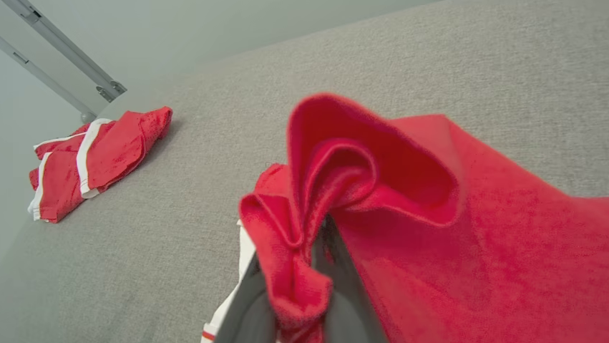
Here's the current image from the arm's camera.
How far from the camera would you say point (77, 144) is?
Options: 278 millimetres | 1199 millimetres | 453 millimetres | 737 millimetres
453 millimetres
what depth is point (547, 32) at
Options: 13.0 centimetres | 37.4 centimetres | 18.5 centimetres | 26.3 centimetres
26.3 centimetres
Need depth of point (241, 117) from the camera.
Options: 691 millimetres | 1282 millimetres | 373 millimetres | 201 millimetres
373 millimetres
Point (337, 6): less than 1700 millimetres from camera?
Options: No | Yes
Yes
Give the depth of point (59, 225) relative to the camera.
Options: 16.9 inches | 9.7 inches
16.9 inches
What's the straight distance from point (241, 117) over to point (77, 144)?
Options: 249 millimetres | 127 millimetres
249 millimetres
